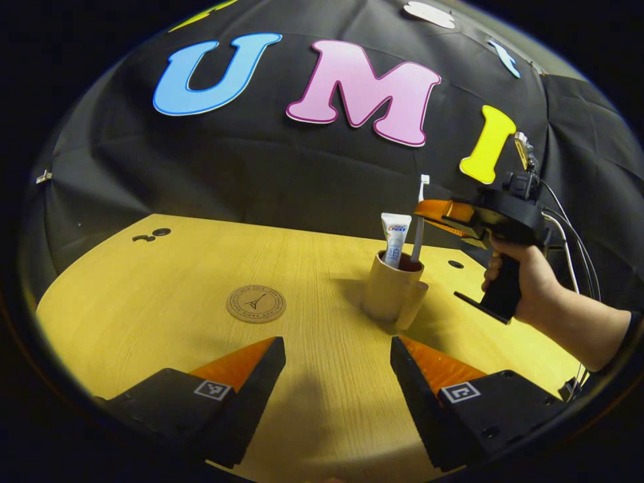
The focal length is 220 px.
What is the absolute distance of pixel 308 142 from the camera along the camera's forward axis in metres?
0.462

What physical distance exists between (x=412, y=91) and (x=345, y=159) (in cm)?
28.4

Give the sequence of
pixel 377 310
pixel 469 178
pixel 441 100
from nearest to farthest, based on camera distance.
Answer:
pixel 377 310
pixel 441 100
pixel 469 178

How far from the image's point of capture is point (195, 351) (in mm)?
192

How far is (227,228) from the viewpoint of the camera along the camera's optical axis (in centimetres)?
55.3

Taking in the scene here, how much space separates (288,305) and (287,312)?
17mm

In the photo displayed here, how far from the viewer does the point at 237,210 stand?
1.865ft

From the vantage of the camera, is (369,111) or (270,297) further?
(369,111)

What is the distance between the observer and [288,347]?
234mm

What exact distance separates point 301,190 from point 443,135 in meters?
0.424

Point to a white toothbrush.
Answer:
(420, 221)

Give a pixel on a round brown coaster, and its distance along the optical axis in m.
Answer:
(255, 303), 0.302 m

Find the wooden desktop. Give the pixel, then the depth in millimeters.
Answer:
(314, 402), 160 millimeters

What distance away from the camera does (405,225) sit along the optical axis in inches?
11.46

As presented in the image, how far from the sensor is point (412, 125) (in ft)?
1.423

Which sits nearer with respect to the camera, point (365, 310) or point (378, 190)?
point (365, 310)

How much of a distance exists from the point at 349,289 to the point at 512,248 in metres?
0.278

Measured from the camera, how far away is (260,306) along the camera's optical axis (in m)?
0.298

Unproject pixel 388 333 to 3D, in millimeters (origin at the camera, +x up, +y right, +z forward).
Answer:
(-150, 94, 273)

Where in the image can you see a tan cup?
(390, 294)

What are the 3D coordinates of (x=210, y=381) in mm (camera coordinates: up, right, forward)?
(-75, -56, 72)

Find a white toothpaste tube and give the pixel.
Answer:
(395, 239)
